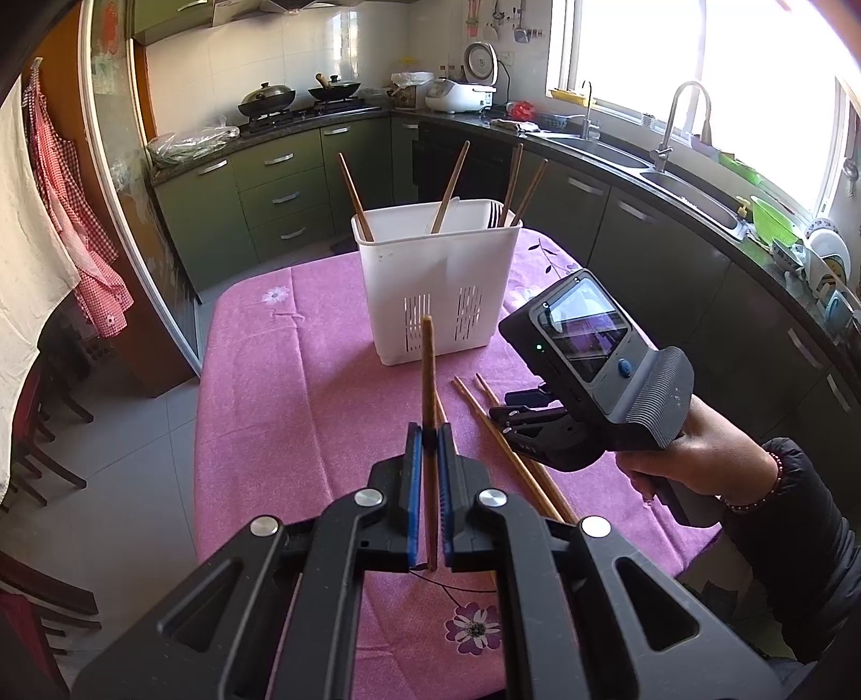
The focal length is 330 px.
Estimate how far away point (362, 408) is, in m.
0.327
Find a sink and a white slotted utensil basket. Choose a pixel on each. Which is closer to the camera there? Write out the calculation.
Sink: pixel (683, 189), depth: about 82.7 cm
White slotted utensil basket: pixel (436, 286), depth: about 29.1 cm
Depths: 29.1 < 82.7
Closer: white slotted utensil basket
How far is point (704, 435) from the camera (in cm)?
14.8
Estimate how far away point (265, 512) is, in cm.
24.9
